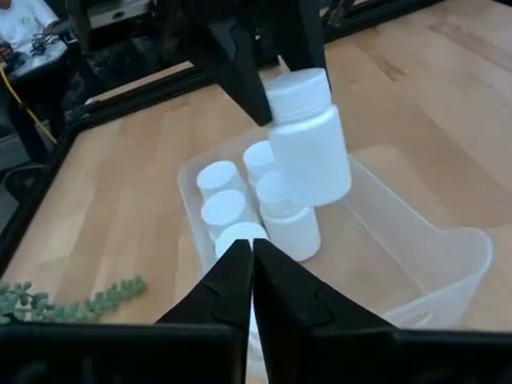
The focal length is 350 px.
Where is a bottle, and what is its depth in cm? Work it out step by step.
Position in the image: (305, 128)
Edges: (292, 73), (321, 205)
Span in the image = sqrt((321 - 292)^2 + (205 - 73)^2) = 135 px
Actual span ≈ 7.5 cm
Distance = focal length * actual span / span in the image = 350 * 7.5 / 135 = 19.4 cm
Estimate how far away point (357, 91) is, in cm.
44.6
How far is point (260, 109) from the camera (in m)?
0.185
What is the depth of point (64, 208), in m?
0.493
